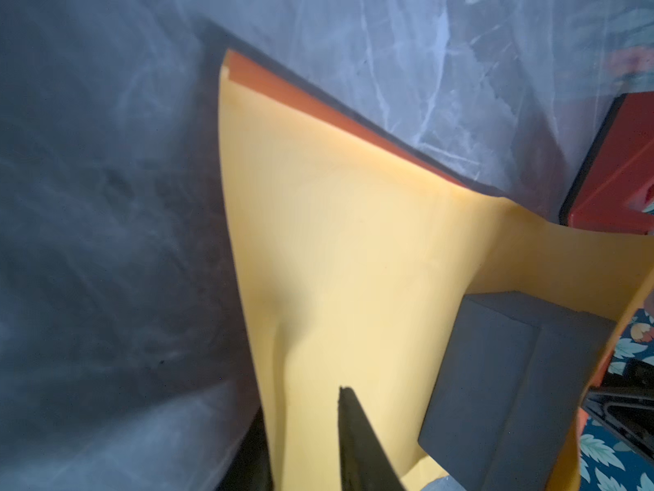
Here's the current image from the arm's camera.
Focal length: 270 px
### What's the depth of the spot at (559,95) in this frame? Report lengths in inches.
I'd say 8.7 in.

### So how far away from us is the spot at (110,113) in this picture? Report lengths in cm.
6.2 cm.

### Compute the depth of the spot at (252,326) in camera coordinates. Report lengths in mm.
Estimated at 103 mm.

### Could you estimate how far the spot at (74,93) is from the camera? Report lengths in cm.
Somewhere near 5.8 cm.

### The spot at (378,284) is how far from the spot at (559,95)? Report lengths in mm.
My estimate is 220 mm.

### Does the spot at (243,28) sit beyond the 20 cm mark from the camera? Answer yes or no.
no

